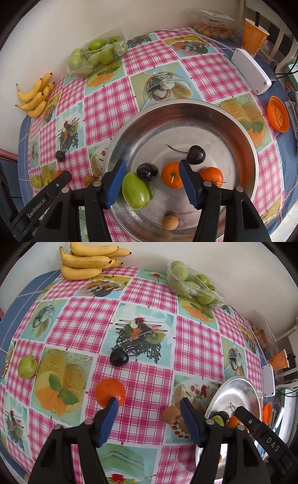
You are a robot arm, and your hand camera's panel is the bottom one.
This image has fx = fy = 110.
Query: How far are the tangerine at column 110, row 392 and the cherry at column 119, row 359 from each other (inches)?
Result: 2.0 inches.
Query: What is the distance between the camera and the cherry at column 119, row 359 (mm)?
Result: 155 millimetres.
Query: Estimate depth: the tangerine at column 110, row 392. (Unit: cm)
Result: 12.7 centimetres.
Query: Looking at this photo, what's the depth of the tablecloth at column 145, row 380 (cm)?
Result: 17.3 centimetres.
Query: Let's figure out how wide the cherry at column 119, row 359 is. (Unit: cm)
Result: 2.7 centimetres.
